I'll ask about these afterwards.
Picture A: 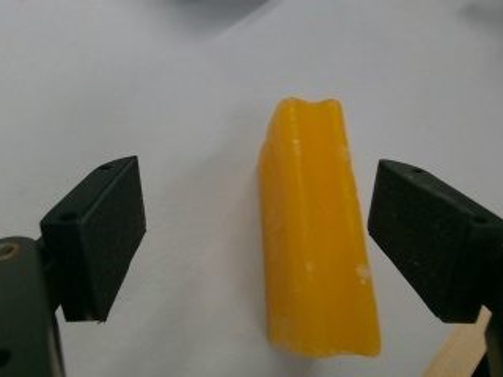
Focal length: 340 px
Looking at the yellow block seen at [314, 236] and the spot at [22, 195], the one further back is the spot at [22, 195].
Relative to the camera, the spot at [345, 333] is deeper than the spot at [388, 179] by 2.4 centimeters.
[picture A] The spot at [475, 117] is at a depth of 25.6 centimeters.
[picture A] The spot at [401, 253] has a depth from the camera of 9.6 centimeters.
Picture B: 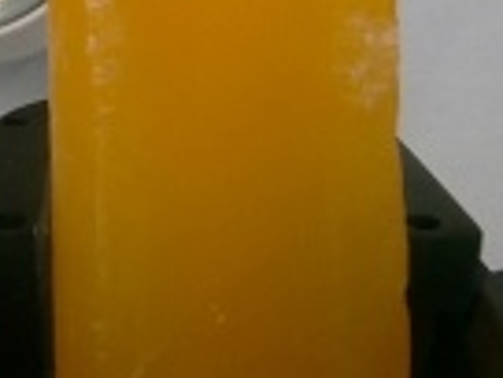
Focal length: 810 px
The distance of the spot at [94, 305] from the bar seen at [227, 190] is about 1.6 centimeters.
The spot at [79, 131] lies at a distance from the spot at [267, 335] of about 2.6 centimeters.
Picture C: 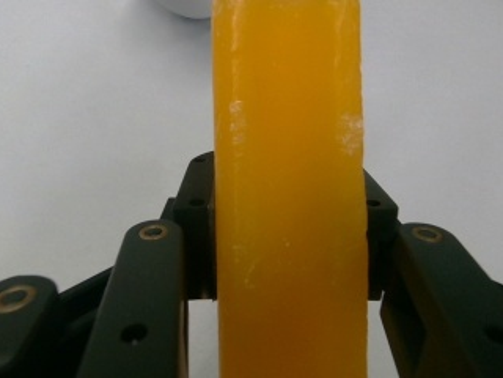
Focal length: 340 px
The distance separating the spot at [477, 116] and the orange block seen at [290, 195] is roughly 21.3 centimeters.
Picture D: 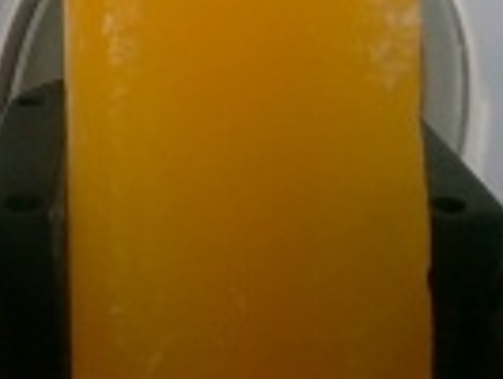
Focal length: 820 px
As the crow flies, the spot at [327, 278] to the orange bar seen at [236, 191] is 1.2 centimeters.
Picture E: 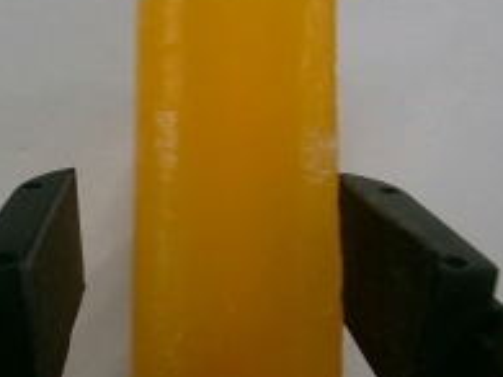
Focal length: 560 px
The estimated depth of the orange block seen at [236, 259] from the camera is 7.5 centimeters.
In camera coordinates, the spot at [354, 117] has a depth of 15.2 centimeters.
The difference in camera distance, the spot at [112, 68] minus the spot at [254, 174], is 6.9 centimeters.
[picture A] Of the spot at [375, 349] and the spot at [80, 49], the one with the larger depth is the spot at [80, 49].
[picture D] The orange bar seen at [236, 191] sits 7.5 centimeters from the camera.
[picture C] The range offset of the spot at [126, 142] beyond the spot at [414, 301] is 14.8 centimeters.
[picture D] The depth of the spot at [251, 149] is 7.5 centimeters.
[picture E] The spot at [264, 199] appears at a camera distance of 7.7 centimeters.
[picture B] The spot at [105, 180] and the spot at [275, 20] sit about 2.2 centimeters from each other.
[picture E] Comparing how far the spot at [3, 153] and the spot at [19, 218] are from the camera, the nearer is the spot at [19, 218].
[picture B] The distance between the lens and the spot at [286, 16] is 7.6 centimeters.
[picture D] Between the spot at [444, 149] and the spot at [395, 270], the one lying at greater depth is the spot at [444, 149].
